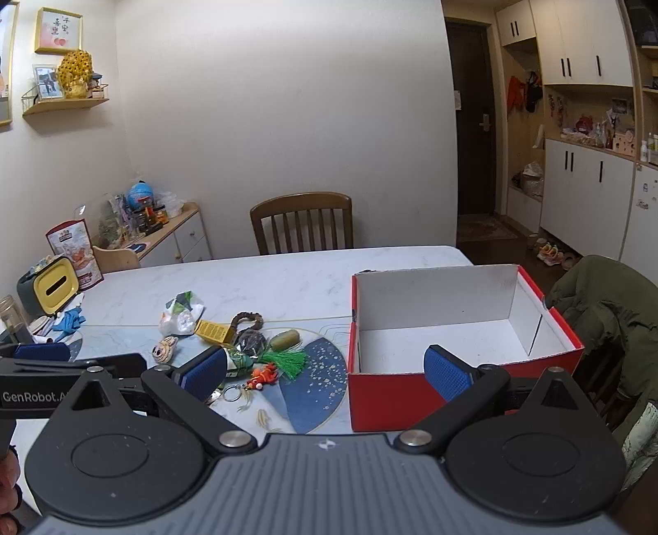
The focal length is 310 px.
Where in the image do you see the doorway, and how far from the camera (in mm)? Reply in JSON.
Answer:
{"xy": [473, 124], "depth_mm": 2564}

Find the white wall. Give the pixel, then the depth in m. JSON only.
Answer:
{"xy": [288, 103], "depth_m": 1.211}

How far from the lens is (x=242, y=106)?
3.978 ft

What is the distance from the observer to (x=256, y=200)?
141.9cm

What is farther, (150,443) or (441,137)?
(441,137)

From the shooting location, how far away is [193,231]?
1.357m

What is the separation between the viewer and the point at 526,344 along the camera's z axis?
1.312 ft

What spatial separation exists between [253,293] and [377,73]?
111.4 centimetres

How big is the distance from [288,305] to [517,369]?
0.443 metres

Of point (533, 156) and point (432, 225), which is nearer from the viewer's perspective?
point (432, 225)

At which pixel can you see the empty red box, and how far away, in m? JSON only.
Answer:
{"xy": [461, 329], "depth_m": 0.475}

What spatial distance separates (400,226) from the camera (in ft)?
4.841

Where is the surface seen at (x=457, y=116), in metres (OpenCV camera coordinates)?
(1.276, -1.544, 2.536)

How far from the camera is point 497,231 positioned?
8.693 ft

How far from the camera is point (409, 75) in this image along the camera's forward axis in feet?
3.731

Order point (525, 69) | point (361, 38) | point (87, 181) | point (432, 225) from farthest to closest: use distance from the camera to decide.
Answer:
point (525, 69)
point (432, 225)
point (361, 38)
point (87, 181)

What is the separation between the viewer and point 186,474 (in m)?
0.042

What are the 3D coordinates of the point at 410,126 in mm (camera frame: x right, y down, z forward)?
(380, -672, 1250)

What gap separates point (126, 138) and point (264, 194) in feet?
2.722

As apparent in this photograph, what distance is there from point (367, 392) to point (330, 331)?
22.9 cm
